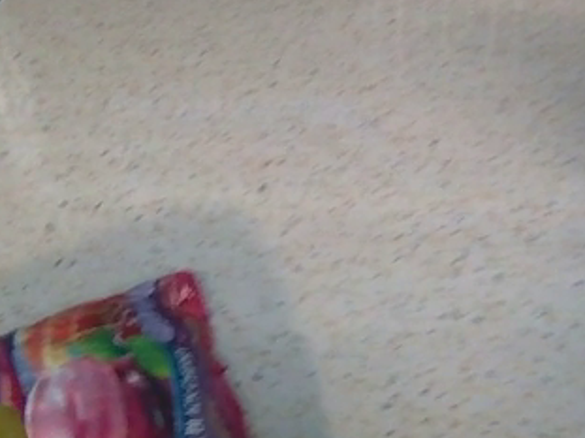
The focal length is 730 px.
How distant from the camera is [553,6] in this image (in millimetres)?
483

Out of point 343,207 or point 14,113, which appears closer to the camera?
point 343,207

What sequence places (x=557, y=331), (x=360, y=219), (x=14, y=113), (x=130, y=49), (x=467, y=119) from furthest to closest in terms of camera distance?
(x=130, y=49) > (x=14, y=113) > (x=467, y=119) > (x=360, y=219) > (x=557, y=331)

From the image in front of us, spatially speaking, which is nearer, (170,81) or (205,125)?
(205,125)

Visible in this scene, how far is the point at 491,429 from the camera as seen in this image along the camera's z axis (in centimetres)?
27.3

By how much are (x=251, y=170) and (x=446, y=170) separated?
0.10 metres

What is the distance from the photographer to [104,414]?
25.8 cm

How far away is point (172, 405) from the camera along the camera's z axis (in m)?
0.26

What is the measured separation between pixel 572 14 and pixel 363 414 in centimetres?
32.9

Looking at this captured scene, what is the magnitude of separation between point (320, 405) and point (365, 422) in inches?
0.75

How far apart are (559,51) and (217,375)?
0.982 feet

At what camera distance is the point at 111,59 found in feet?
1.56

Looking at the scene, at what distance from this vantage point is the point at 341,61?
0.46m

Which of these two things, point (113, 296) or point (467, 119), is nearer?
point (113, 296)

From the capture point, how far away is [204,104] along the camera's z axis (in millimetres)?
434

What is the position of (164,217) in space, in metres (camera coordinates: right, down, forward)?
(-0.062, -0.001, 0.370)

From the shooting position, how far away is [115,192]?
15.20 inches

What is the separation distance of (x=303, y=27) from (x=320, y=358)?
260 millimetres

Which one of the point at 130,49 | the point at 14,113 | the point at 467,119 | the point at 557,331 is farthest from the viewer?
the point at 130,49

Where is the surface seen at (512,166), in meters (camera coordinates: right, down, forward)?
(0.115, -0.027, 0.373)

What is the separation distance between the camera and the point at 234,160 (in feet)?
1.30

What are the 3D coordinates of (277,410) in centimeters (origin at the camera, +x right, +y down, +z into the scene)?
(-0.5, 7.4, 28.9)
